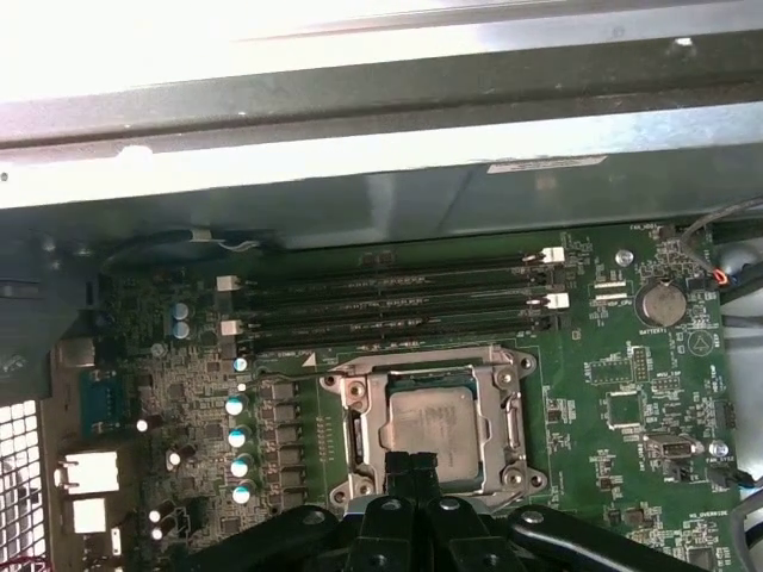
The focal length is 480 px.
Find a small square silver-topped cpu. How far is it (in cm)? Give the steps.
Pixel: (430, 420)
Opposite edges: (386, 435), (477, 435)
Size in the image = 477 − 386 = 91 px
Actual size ≈ 4.2 cm
Distance = focal length × actual size / size in the image = 480 × 4.2 / 91 = 22.2 cm
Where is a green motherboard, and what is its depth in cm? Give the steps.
Pixel: (600, 318)
Opposite edges: (161, 423), (728, 395)
Size in the image = √((728 − 161)² + (423 − 395)²) = 568 px
Actual size ≈ 27.3 cm
Distance = focal length × actual size / size in the image = 480 × 27.3 / 568 = 23.1 cm
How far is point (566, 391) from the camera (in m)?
0.225
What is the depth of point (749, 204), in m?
0.191
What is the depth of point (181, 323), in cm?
22.0
